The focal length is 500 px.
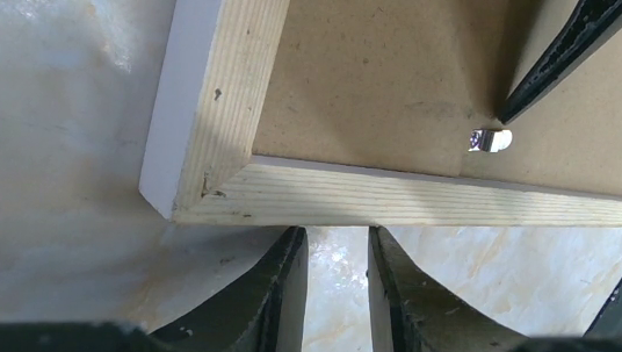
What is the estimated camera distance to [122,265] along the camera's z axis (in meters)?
0.123

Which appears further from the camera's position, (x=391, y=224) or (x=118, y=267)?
(x=391, y=224)

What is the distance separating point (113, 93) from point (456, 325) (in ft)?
0.270

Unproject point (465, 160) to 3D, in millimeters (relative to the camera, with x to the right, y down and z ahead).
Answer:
(54, -5, 171)

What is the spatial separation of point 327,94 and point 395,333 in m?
0.062

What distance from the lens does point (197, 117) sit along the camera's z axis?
9.9 cm

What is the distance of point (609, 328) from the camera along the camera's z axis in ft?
1.232

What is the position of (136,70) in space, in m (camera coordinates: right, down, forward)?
(-0.037, -0.023, 0.109)

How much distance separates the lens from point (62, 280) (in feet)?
0.380

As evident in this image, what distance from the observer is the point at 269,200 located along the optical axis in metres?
0.116

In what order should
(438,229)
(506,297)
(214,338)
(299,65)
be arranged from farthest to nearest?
(506,297), (438,229), (299,65), (214,338)

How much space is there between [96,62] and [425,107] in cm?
9.0

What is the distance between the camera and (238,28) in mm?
97

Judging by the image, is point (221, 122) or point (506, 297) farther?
point (506, 297)

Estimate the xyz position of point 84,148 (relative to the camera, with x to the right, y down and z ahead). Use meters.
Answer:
(-0.048, -0.006, 0.108)

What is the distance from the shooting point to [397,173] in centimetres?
14.7

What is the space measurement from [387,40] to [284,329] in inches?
3.04

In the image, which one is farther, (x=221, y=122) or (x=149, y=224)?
(x=149, y=224)

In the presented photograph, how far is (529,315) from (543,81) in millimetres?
180

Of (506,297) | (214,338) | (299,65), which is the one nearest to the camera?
(214,338)

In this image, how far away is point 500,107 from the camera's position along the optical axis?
0.172 m

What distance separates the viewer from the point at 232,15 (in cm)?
9.5

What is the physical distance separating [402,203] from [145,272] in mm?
72
